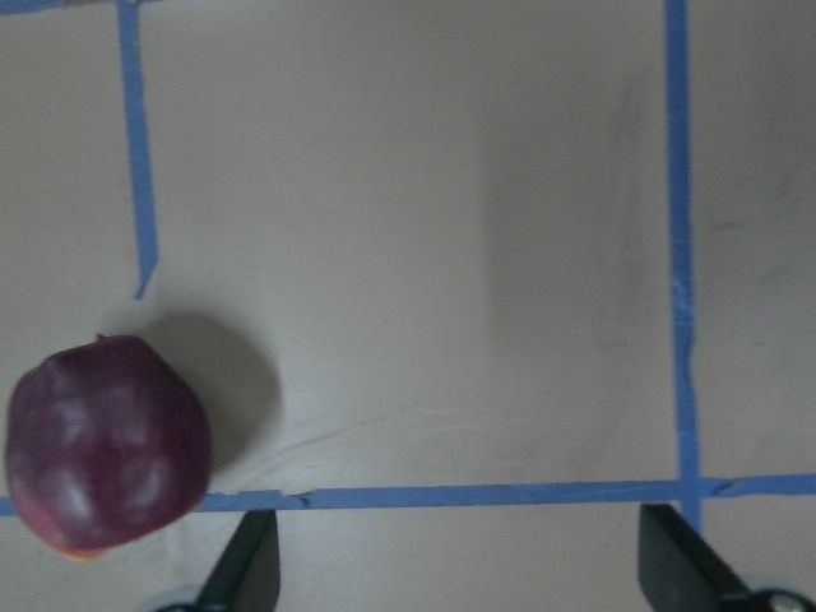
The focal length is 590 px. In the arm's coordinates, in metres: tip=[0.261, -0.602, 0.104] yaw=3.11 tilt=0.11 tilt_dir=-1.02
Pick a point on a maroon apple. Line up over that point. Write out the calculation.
Maroon apple: pixel (109, 446)
Spot straight below the gripper: (453, 430)
Error right in the image ~ -0.130 m
Error up in the image ~ 0.006 m, ignoring height (the point only appears below the landing spot because of the viewpoint)
Image right, in the arm's axes = (cos(yaw), sin(yaw)) = (cos(3.11), sin(3.11)) = (-1.000, 0.032)
Image up, in the arm's axes = (-sin(yaw), cos(yaw)) = (-0.032, -1.000)
Move = error right * image right + error up * image up = -0.130 * (-1.000, 0.032) + 0.006 * (-0.032, -1.000) = (0.130, -0.010) m
Goal = tip + move = (0.261, -0.602) + (0.130, -0.010) = (0.391, -0.612) m
Distance to move = sqrt(0.130**2 + (-0.010)**2) = 0.130 m
Lined up to begin with (within 0.02 m)? 0.130 >= 0.02, so no
